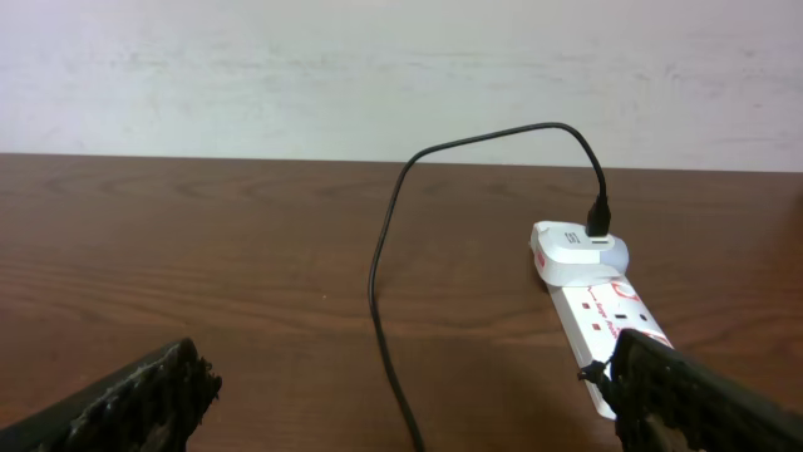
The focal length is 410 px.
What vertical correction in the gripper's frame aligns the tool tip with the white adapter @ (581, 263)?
Down by 9.0 cm

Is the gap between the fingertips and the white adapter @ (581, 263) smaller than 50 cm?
Yes

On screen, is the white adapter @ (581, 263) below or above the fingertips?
Above

